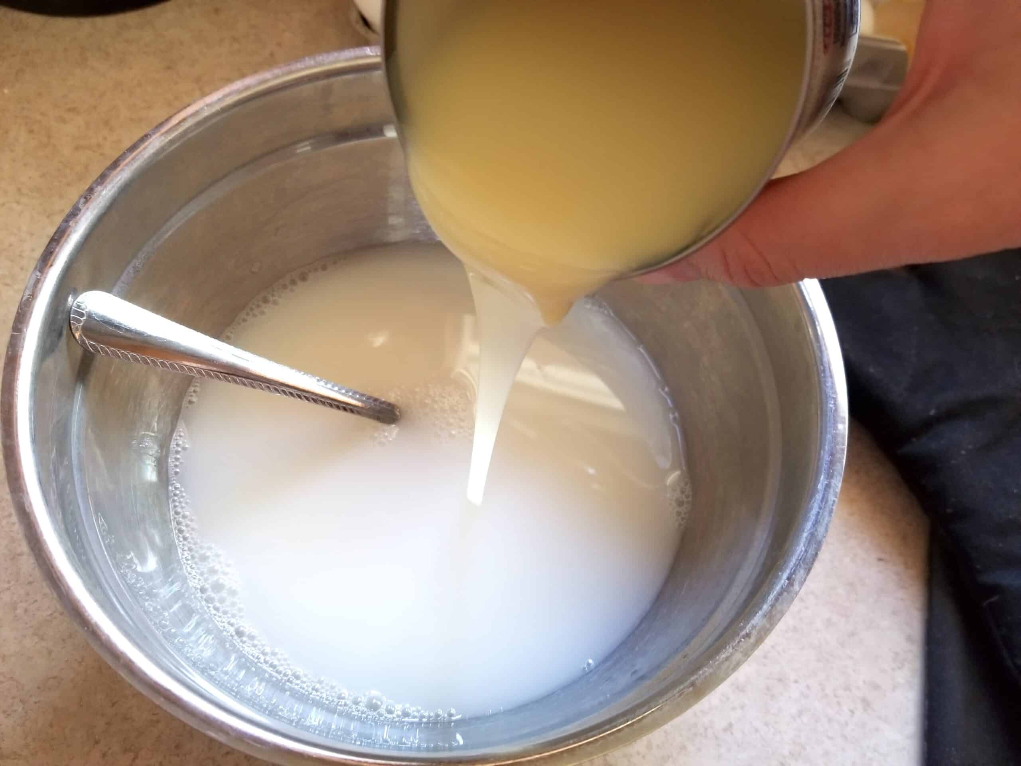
- What depth does the camera see the metal spoon at? No need to be exact.
- Relative to the camera, the metal spoon sits at a depth of 27 cm.
